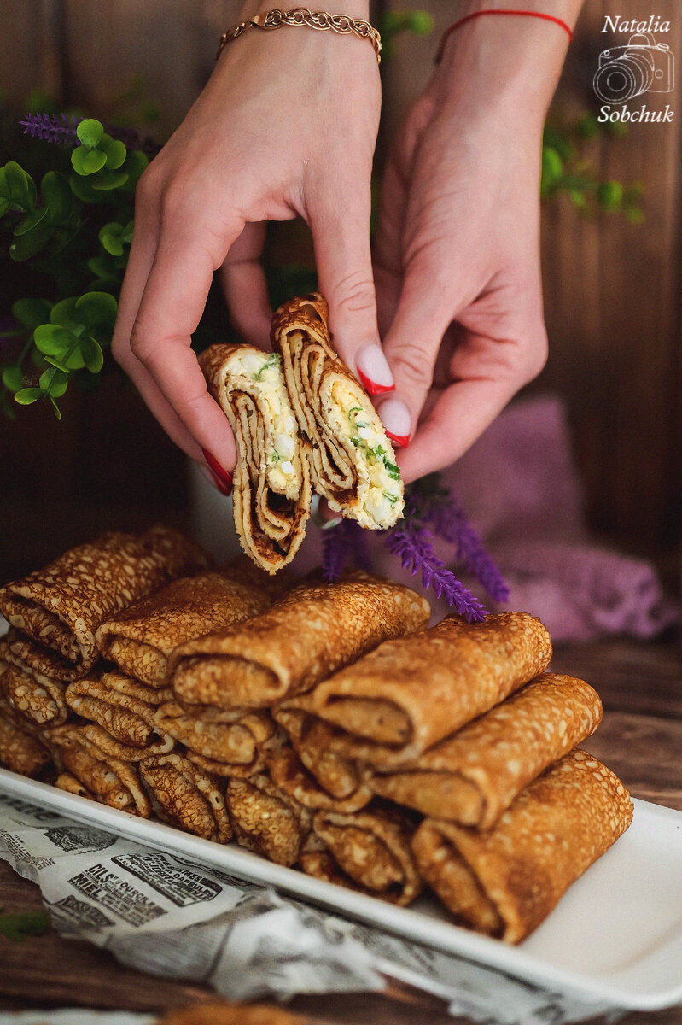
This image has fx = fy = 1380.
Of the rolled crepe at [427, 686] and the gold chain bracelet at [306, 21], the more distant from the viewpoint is the gold chain bracelet.
